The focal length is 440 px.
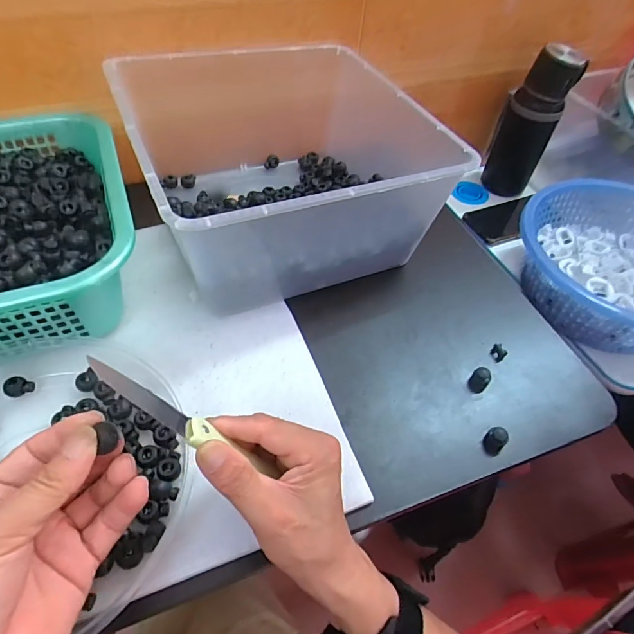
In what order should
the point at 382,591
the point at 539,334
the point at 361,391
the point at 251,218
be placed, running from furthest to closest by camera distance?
the point at 539,334 > the point at 361,391 > the point at 251,218 > the point at 382,591

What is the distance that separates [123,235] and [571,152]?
2.449ft

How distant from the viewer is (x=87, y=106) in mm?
502

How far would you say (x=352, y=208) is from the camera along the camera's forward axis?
1.372ft

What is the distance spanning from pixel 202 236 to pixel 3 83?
1.006ft

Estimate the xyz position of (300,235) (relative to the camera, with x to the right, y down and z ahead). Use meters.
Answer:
(-0.015, -0.075, 0.402)

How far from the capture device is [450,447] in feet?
1.27

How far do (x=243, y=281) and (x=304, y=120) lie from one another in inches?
12.54

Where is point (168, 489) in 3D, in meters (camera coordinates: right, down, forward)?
(-0.110, 0.128, 0.325)

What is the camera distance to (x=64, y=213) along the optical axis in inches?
16.25

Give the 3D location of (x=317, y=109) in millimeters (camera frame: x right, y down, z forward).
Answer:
(0, -287, 605)

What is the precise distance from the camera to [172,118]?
527 millimetres

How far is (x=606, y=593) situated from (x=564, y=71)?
3.188ft

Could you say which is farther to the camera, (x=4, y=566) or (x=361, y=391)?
(x=361, y=391)

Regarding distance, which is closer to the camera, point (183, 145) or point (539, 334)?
point (539, 334)

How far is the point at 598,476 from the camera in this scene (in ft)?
3.48

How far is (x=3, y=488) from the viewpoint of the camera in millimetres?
235

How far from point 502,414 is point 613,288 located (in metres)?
0.25

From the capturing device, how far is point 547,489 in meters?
1.22

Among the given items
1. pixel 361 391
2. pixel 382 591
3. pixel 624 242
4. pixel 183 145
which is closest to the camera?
pixel 382 591

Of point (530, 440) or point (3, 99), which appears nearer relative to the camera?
point (530, 440)

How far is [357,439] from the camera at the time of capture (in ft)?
1.23

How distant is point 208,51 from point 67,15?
14.3 cm
